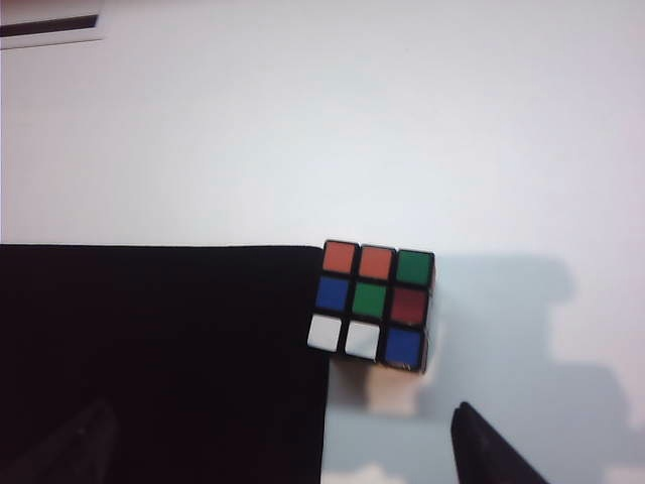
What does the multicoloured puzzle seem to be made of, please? Plastic
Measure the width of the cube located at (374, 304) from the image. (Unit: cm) 5.6 cm
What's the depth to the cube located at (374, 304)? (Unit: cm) 22.7 cm
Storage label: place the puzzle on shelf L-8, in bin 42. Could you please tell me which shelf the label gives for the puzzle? The label says the puzzle goes on shelf L-8.
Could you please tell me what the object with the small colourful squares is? It is a Rubik's-style puzzle cube.
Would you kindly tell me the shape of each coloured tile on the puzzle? Roughly square
